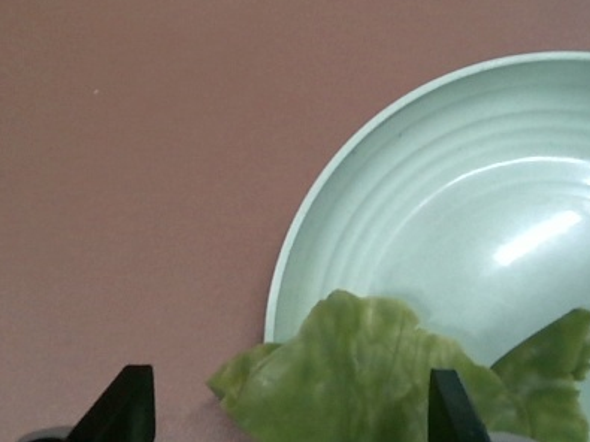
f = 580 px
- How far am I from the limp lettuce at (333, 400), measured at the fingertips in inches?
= 0.5
